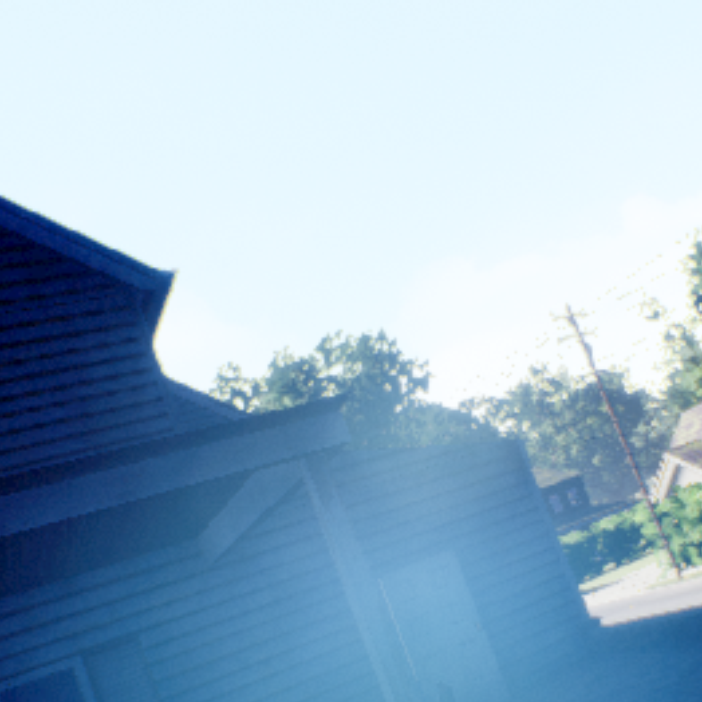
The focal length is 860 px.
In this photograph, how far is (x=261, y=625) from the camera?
10.9 meters

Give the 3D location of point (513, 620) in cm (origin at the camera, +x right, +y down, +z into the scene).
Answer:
(242, 403, 1211)

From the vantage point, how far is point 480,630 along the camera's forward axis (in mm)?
11237

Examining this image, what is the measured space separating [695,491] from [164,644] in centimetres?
2841

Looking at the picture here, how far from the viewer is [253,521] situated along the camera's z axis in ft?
29.3

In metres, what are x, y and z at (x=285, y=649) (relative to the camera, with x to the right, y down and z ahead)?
(-0.85, 3.95, 10.85)

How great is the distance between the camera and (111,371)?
1167 cm

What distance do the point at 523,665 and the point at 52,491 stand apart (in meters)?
8.38

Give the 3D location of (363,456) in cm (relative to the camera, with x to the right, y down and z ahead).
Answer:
(20, 160, 1236)

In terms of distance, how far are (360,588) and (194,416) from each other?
16316 millimetres

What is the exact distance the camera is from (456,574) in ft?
37.7

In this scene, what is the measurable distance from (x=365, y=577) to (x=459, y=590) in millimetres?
5206

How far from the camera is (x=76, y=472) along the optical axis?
5.94 meters

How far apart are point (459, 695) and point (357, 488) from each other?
10.6 feet

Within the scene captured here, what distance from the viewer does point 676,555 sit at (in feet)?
115

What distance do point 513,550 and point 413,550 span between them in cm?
166

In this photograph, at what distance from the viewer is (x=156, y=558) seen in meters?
10.8

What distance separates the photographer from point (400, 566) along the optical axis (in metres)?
11.9
